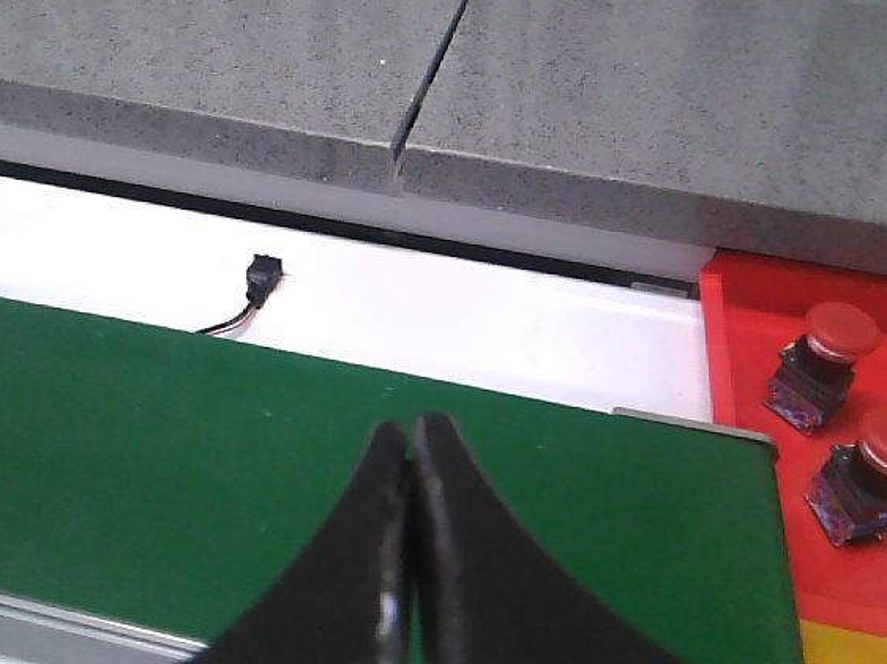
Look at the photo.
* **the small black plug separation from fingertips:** 42.8 cm
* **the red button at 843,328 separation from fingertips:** 38.8 cm
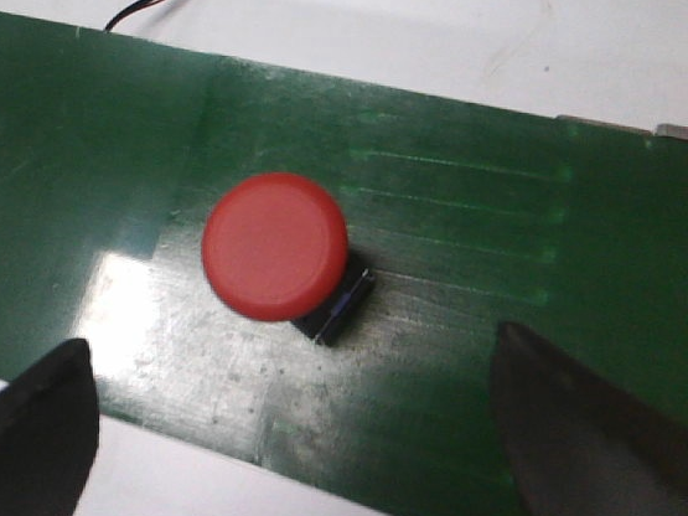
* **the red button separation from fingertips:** 3.9 cm
